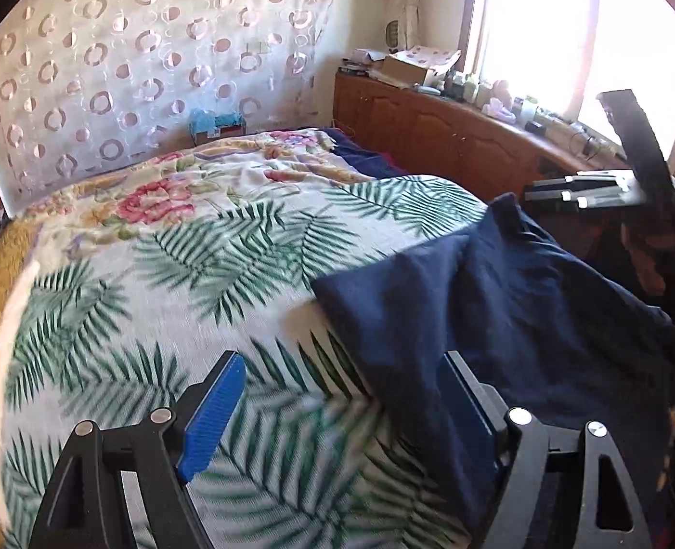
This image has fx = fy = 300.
Compare the depth of the wooden cabinet at column 444, row 126 and the floral blanket at column 213, row 174; which is closer to the camera? Return JSON. -> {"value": "floral blanket"}
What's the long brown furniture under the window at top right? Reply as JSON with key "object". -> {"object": "wooden cabinet"}
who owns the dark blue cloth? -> Can't tell from the photo
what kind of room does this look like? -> A bedroom
Estimate depth: pixel column 413, row 358. [centimeters] Return JSON. -> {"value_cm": 15.5}
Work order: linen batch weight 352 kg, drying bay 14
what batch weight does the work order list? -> The work order lists a linen batch weight of 352 kg.
